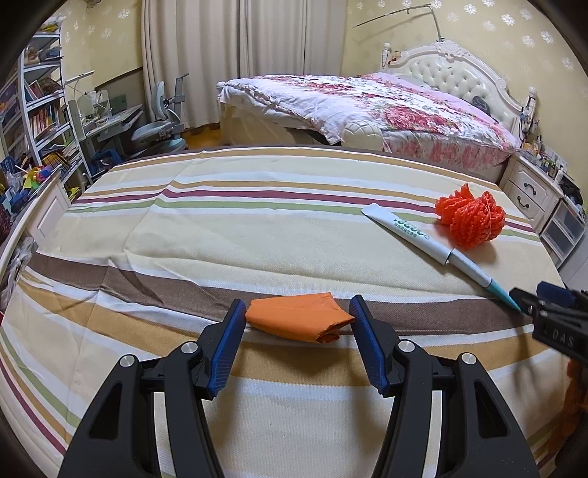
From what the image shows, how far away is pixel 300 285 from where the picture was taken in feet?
0.51

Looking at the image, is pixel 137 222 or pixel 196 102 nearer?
pixel 137 222

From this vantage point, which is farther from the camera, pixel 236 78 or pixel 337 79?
pixel 236 78

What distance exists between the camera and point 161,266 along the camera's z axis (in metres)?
0.16

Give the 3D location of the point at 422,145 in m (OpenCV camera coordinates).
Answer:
(0.378, -0.306, 0.555)

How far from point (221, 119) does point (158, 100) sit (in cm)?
62.9

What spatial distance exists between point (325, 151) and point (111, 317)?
1.077 ft

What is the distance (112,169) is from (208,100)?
2.38 metres

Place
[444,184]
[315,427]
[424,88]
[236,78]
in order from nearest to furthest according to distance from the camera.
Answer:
[315,427] < [444,184] < [424,88] < [236,78]

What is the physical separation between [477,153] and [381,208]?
103.1 cm

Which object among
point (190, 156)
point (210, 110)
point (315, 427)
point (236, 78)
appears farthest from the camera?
point (210, 110)

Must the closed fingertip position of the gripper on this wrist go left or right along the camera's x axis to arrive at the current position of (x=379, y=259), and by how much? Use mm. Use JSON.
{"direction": "right", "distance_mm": 66}

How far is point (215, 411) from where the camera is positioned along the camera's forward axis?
9.4 cm

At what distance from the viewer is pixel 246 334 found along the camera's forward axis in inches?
5.05

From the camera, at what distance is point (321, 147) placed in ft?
1.06

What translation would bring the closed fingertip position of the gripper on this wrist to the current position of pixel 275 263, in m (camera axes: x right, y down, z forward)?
(-0.016, -0.023, 0.037)

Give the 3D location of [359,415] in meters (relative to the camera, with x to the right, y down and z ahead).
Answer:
(0.034, 0.092, 0.094)

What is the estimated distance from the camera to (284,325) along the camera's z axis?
109mm

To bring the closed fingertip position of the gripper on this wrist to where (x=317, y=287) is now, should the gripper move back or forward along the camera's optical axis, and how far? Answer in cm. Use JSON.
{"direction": "forward", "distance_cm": 2.3}

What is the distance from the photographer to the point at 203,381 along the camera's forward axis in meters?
0.06

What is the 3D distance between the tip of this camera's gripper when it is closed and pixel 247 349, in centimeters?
4.0

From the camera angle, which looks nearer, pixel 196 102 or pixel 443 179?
pixel 443 179

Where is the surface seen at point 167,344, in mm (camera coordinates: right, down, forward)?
(-83, 63, 118)

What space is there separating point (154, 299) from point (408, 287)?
0.19 m

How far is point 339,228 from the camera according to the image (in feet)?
0.64

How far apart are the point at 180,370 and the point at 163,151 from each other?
7.347 ft

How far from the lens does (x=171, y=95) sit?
1756mm
